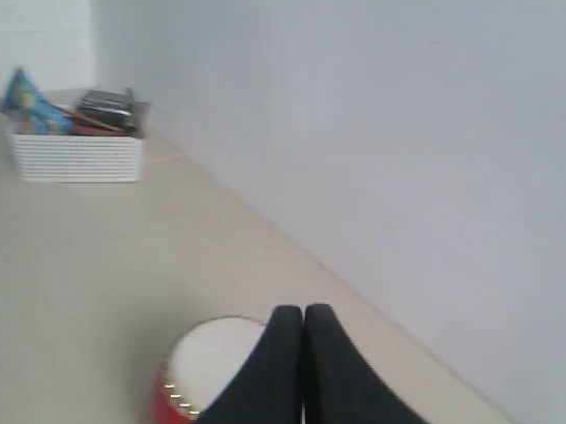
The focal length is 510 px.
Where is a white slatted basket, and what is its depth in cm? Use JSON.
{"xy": [75, 158], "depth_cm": 87.8}
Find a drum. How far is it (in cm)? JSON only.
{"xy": [201, 376], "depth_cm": 44.8}
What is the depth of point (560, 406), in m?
0.51
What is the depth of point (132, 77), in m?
1.09
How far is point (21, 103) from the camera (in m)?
0.92
